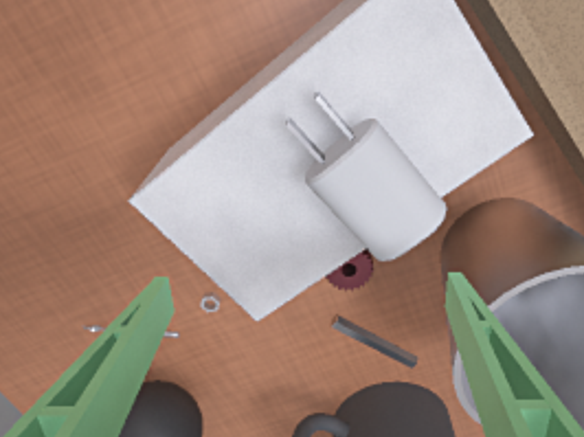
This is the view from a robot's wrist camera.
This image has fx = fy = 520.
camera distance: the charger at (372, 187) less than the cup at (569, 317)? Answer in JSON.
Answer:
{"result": true}
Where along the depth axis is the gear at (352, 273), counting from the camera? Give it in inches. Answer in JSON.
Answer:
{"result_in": 10.2}
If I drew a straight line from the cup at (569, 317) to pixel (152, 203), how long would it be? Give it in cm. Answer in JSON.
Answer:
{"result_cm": 20.2}
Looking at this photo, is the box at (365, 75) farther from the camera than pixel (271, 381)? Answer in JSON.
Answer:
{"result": false}
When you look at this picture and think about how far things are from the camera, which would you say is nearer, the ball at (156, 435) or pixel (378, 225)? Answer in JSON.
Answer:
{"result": "pixel (378, 225)"}
